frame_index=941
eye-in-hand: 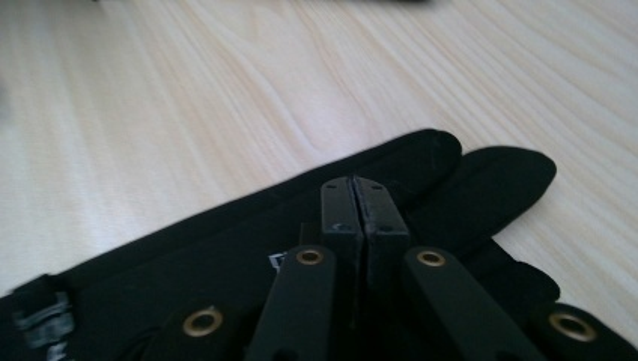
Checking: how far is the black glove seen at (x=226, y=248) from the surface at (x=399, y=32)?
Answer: Around 5.5 inches
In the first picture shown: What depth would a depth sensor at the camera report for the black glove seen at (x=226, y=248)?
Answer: Around 3.9 inches
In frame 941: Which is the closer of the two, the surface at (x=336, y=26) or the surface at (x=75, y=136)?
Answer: The surface at (x=75, y=136)
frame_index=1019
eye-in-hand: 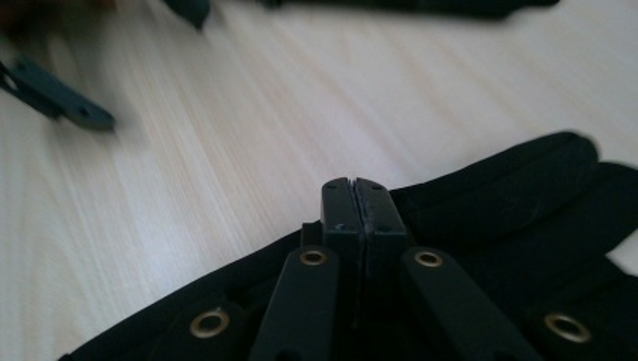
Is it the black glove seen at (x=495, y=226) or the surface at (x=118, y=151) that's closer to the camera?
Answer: The black glove seen at (x=495, y=226)
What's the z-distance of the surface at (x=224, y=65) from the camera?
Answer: Around 7.3 inches
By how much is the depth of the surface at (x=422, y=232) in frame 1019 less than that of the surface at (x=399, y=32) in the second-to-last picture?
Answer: 2.2 inches
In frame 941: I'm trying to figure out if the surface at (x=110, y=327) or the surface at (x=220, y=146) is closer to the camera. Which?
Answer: The surface at (x=110, y=327)
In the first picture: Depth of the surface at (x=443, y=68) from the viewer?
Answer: Around 6.3 inches
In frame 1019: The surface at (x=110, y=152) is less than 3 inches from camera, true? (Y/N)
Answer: N
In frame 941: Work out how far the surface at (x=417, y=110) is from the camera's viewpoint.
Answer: Around 5.8 inches
